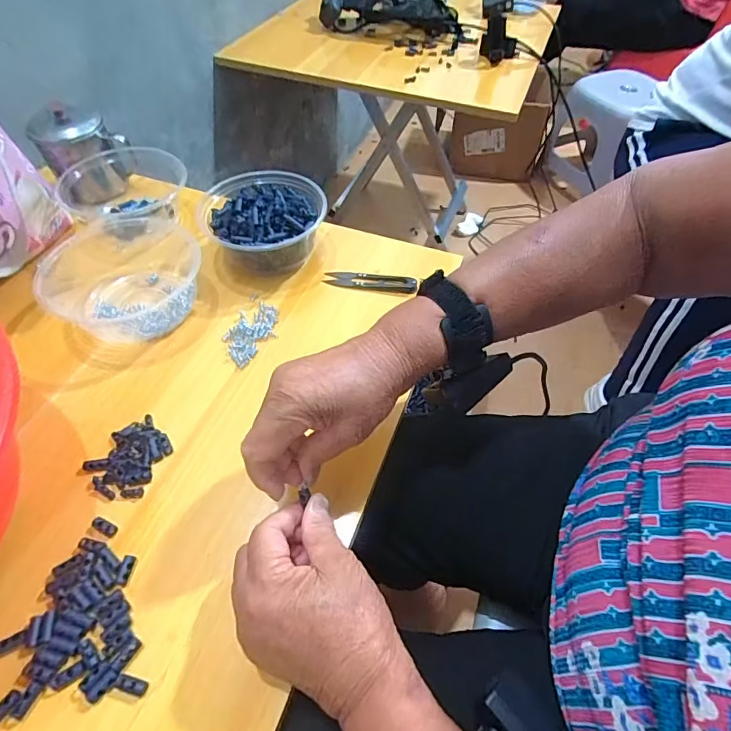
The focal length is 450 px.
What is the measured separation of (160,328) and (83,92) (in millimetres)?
413

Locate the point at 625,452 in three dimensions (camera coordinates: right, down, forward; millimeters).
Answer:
(178, 59, 298)

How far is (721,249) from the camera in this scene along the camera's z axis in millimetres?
254

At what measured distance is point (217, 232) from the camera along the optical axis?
478mm

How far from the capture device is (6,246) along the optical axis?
17.64 inches

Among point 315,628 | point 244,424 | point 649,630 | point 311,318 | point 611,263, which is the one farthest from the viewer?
point 311,318

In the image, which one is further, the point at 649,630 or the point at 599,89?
the point at 599,89

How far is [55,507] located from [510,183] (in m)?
1.389

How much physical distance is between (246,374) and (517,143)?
1225 millimetres

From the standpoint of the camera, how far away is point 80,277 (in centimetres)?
50.1

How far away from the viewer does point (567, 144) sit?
134.4 centimetres

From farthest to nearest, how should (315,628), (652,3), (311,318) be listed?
(652,3), (311,318), (315,628)

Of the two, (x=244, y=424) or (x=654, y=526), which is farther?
(x=244, y=424)

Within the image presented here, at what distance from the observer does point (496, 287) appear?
0.301m

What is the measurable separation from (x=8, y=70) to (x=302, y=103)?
2.211ft

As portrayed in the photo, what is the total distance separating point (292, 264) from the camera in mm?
500

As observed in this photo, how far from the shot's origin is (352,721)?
235 millimetres

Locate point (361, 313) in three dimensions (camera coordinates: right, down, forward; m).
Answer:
(-0.003, -0.055, 0.476)

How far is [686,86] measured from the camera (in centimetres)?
67.3

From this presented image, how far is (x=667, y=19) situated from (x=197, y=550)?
1.606 m

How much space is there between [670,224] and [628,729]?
28.1cm

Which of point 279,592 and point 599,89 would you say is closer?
point 279,592

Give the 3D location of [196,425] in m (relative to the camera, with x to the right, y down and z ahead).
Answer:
(-0.146, 0.052, 0.396)
